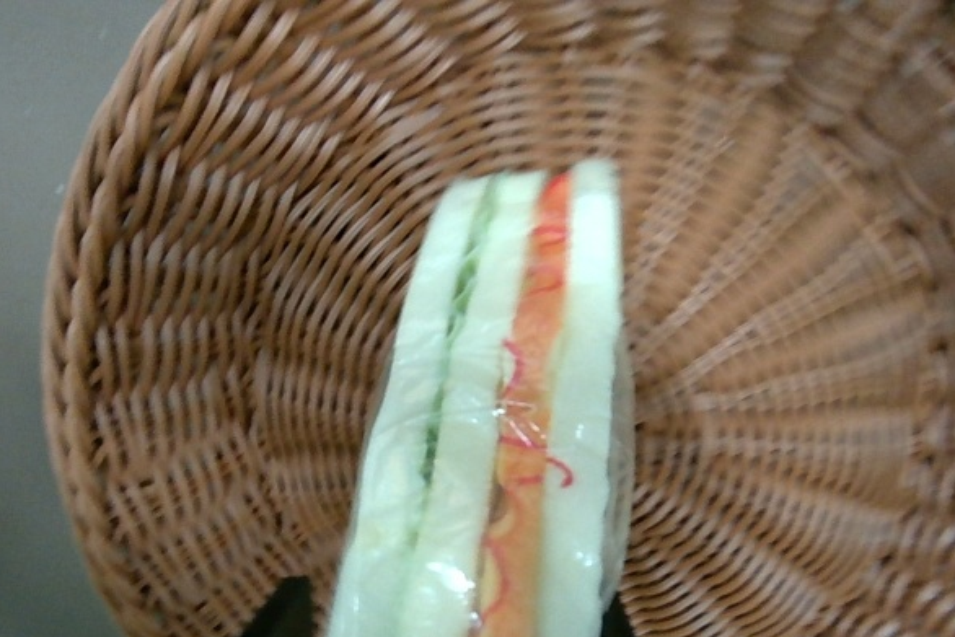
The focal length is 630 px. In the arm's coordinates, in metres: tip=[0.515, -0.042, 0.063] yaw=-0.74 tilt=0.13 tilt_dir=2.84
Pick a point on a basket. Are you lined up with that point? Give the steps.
Basket: at (814, 150)
Where the gripper would land: (479, 522)
Error right in the image ≈ 0.096 m
Error up in the image ≈ 0.115 m
Image right, in the arm's axes = (cos(yaw), sin(yaw)) = (cos(-0.74), sin(-0.74)) = (0.738, -0.674)
Image up, in the arm's axes = (-sin(yaw), cos(yaw)) = (0.674, 0.738)
Move = error right × image right + error up × image up = 0.096 × (0.738, -0.674) + 0.115 × (0.674, 0.738) = (0.148, 0.020) m
Goal = tip + move = (0.515, -0.042) + (0.148, 0.020) = (0.663, -0.022) m
Distance to move = √(0.148² + 0.020²) = 0.149 m
Lined up (within 0.02 m)? 0.149 ≥ 0.02, so no
